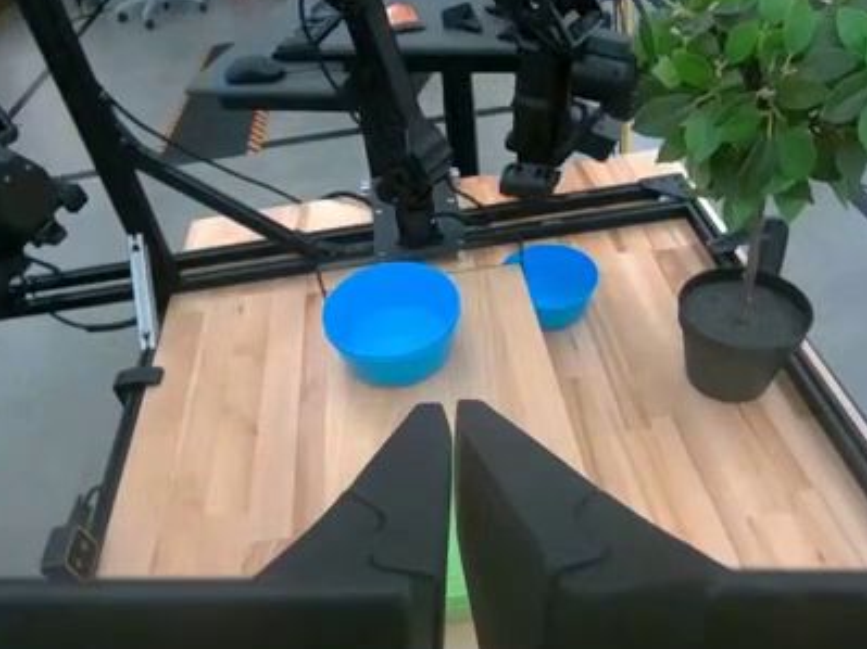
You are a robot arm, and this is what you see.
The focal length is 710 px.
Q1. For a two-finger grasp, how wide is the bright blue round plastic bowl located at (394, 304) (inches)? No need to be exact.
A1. 4 inches

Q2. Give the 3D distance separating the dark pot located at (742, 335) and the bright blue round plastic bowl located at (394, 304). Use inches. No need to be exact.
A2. 13 inches

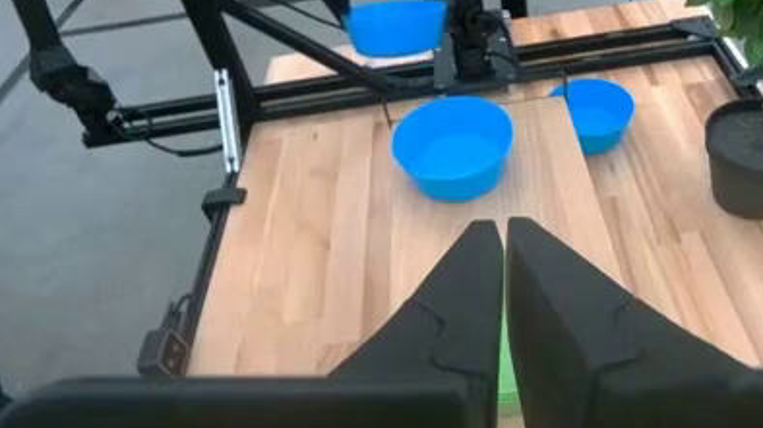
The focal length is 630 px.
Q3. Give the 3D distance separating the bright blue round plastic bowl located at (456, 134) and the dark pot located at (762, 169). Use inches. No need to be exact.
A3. 13 inches

